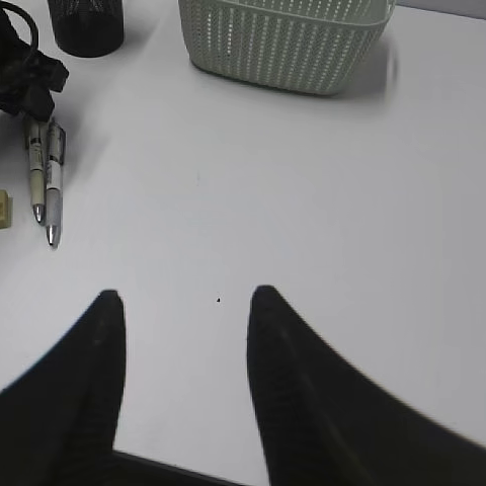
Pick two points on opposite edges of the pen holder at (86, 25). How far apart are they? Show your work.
Physical size ≈ 7.2 cm
Edge pixels: (53, 28), (124, 28)
Apparent size = 124 - 53 = 71 px
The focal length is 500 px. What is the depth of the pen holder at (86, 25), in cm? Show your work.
Depth = focal length · physical size / apparent size = 500 · 7.2 / 71 = 50.7 cm
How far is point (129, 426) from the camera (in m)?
0.308
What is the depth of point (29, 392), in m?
0.076
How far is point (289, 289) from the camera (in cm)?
36.7
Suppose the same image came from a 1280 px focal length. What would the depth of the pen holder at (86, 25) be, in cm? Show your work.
Depth = focal length · physical size / apparent size = 1280 · 7.2 / 71 = 129.8 cm
